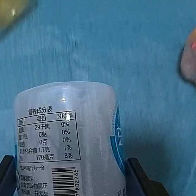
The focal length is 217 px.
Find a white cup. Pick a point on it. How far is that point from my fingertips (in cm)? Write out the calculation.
Where the fingertips would meet: pixel (71, 162), depth ≈ 13.1 cm
White cup: pixel (68, 161), depth ≈ 8.3 cm
Ahead = object depth − fingertip depth = 8.3 − 13.1 = -4.8 cm
Right of the fingertips ≈ -0.1 cm
Down from the fingertips ≈ -1.3 cm
Total distance = √(ahead² + right² + down²) = √((-4.8)² + (-0.1)² + (-1.3)²) = 5.0 cm
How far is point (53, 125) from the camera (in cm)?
8.7
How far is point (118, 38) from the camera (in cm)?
18.4
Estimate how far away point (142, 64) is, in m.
0.18
